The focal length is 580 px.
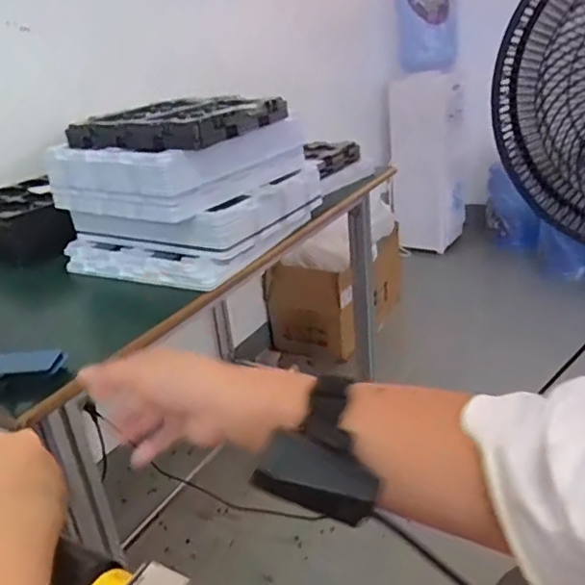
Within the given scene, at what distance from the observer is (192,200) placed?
2.801 ft

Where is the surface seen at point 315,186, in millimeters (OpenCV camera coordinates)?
(38, -180, 983)

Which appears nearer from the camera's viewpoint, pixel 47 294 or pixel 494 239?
pixel 47 294

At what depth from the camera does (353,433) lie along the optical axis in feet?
1.15

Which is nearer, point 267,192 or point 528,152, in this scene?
point 528,152

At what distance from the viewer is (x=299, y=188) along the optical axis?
93.4 cm

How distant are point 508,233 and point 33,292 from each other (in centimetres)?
208.9

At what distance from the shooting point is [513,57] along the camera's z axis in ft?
1.88

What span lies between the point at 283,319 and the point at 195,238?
121.9 cm

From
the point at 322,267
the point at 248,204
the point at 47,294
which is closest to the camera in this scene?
the point at 248,204

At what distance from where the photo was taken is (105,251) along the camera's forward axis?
0.90m

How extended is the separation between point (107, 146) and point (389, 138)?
1657 mm

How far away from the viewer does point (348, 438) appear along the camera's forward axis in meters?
0.35

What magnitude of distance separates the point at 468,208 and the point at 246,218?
6.131 feet

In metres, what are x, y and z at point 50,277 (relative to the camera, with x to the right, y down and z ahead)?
(-0.406, -0.025, 0.975)

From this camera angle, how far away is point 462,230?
257.1cm

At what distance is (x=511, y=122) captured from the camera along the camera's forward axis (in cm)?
62.1

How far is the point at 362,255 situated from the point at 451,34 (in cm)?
95.6

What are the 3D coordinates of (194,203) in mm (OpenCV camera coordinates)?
(-144, -131, 855)

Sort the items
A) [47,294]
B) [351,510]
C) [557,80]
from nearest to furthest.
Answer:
[351,510]
[557,80]
[47,294]

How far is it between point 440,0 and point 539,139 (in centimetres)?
143.1

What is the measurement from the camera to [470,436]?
323 mm

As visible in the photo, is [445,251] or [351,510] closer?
[351,510]
